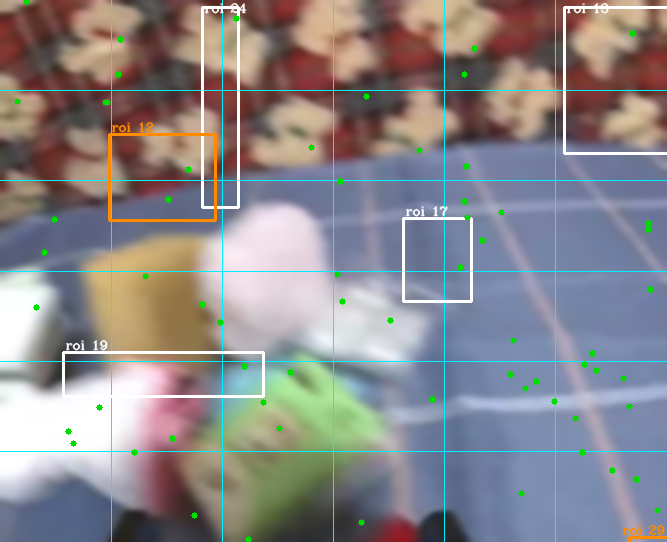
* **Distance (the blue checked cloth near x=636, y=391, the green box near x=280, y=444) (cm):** 16.5
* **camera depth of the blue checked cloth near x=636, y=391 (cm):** 22.1
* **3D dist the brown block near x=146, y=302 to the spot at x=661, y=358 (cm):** 24.7
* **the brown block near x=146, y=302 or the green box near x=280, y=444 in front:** green box
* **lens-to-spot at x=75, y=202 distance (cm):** 48.4
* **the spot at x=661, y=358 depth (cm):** 23.6
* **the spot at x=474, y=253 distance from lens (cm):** 32.7
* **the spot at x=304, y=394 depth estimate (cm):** 19.2
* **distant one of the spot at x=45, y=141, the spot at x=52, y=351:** spot at x=45, y=141
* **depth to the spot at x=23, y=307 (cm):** 21.7
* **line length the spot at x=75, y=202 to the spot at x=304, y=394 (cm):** 39.2
